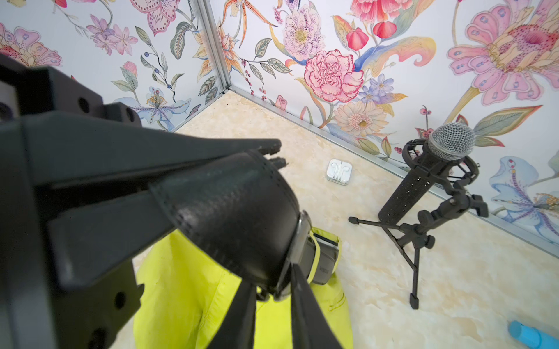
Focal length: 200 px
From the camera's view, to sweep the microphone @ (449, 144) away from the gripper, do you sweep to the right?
Yes.

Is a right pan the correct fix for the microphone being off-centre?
Yes.

